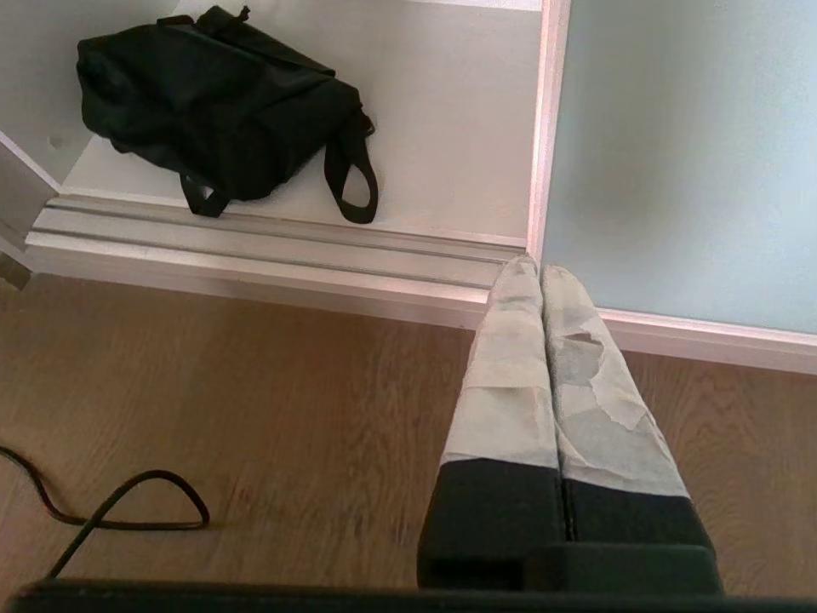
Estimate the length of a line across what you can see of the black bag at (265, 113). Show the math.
Physical size ≈ 39.9 cm
Edges: (81, 105), (370, 118)
Apparent size = √((370 - 81)² + (118 - 105)²) = 289 px
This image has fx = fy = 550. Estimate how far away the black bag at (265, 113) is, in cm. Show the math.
Depth = focal length · physical size / apparent size = 550 · 39.9 / 289 = 75.9 cm
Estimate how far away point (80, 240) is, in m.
0.77
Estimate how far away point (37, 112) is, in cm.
75.0
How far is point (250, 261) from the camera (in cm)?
75.0
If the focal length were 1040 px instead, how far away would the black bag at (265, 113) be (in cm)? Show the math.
Depth = focal length · physical size / apparent size = 1040 · 39.9 / 289 = 143.6 cm
